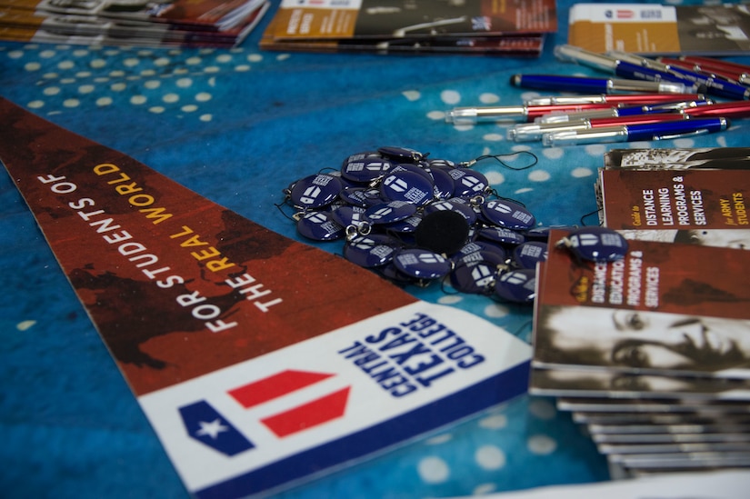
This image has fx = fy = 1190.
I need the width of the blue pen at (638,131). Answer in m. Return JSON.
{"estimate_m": 0.009}
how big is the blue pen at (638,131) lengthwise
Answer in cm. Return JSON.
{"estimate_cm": 13.5}
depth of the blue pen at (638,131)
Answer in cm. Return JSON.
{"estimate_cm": 86.2}
